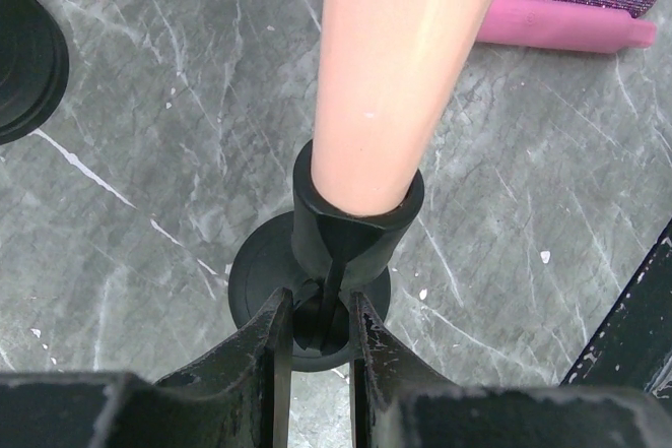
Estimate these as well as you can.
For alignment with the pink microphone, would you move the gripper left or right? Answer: Right.
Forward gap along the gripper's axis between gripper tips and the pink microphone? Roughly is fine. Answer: 26 centimeters.
